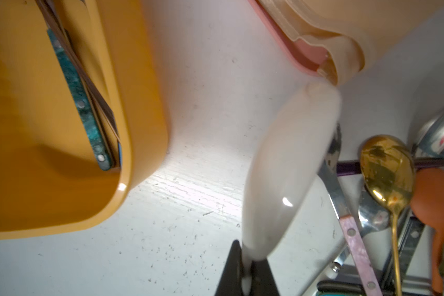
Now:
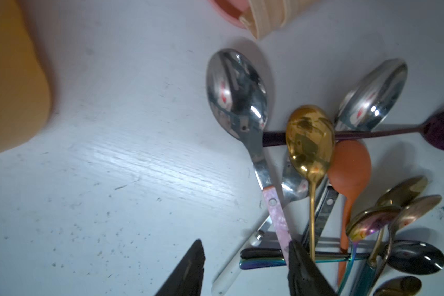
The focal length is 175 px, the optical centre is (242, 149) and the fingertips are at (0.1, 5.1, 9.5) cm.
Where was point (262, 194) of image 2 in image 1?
[338, 224]
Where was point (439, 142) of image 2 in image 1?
out of view
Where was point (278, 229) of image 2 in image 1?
[358, 261]
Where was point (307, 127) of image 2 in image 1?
[380, 155]
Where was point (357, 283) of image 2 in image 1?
out of view
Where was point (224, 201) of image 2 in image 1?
[297, 230]
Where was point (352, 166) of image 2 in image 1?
[439, 196]
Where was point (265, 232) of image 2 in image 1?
[341, 264]
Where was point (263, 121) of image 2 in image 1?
[337, 152]
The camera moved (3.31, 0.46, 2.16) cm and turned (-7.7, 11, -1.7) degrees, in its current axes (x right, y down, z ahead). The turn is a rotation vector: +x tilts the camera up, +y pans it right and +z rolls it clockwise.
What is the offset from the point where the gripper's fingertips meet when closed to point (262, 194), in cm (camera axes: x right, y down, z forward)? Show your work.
Same point in image 1: (338, 224)
Lens distortion: small
With the camera's turn undone = (338, 224) rotated by (7.7, -11, 1.7) degrees = (293, 195)
Disparity in x = 293 - 262 = 31 px
Pixels from centre = 293 - 242 = 51 px
Depth = (focal length × move right - pixels from centre × move ahead) / disparity = (175 × 3.31 - 51 × 2.16) / 31 = (579.25 - 110.16) / 31 = 469.09 / 31 = 15.1 cm
Right of the camera ≈ 1.7 cm
Down from the camera ≈ 3.7 cm
From the fingertips = (right, down, depth) - fingertips = (1.7, 3.7, 15.1) - (0.1, 5.1, 9.5) = (1.6, -1.4, 5.6) cm
Would closing now pinch that exact spot? no
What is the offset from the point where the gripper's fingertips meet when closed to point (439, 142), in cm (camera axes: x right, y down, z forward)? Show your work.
Same point in image 1: out of view, so can't triangulate
Depth by eye ≈ 15.0 cm
Right of the camera = (x - centre x) × depth / focal length = (439 - 242) × 15.0 / 175 = 16.9 cm
Down from the camera = (y - centre y) × depth / focal length = (142 - 149) × 15.0 / 175 = -0.6 cm
From the fingertips = (right, down, depth) - fingertips = (16.9, -0.6, 15.0) - (0.1, 5.1, 9.5) = (16.8, -5.7, 5.5) cm
Would closing now pinch that exact spot? no
